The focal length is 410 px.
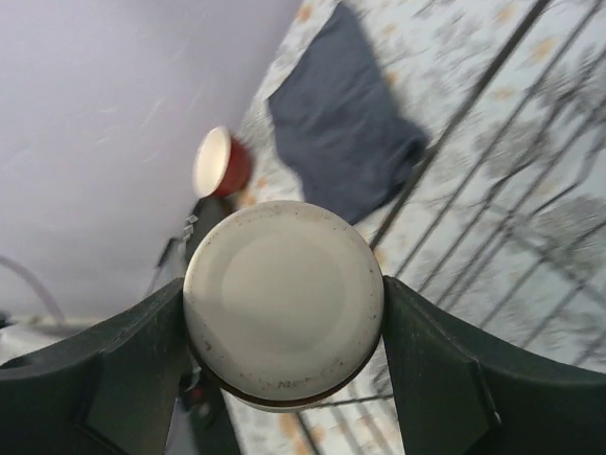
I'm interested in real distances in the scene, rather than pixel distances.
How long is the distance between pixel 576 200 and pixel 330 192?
25.9cm

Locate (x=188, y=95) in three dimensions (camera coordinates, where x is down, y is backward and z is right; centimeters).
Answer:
(-23.0, -71.2, -20.0)

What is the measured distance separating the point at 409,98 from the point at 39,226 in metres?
0.698

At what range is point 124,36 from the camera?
2.019 ft

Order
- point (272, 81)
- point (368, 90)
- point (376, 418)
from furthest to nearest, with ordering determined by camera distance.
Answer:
point (272, 81), point (368, 90), point (376, 418)

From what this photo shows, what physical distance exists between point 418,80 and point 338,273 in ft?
1.243

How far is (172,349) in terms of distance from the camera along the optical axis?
0.379 feet

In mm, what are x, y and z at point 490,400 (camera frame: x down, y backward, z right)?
(28, -65, 30)

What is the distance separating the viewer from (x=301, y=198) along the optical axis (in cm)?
57.0

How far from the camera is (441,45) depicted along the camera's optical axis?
431 mm

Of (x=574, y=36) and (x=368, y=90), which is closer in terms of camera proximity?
(x=574, y=36)

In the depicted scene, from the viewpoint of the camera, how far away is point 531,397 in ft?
0.178

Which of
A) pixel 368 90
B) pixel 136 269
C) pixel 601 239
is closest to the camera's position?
pixel 601 239

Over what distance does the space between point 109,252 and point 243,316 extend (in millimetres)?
836

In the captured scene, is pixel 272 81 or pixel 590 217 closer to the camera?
pixel 590 217

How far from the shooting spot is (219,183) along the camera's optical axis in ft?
2.101

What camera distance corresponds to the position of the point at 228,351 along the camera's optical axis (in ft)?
0.393

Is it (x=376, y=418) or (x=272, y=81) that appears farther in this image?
(x=272, y=81)

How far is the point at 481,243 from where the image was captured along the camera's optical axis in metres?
0.361

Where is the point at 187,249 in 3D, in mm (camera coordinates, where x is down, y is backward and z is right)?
(41, -759, -215)

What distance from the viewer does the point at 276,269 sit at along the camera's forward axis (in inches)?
5.08

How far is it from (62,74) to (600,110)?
67.8cm

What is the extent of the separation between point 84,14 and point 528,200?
620 millimetres
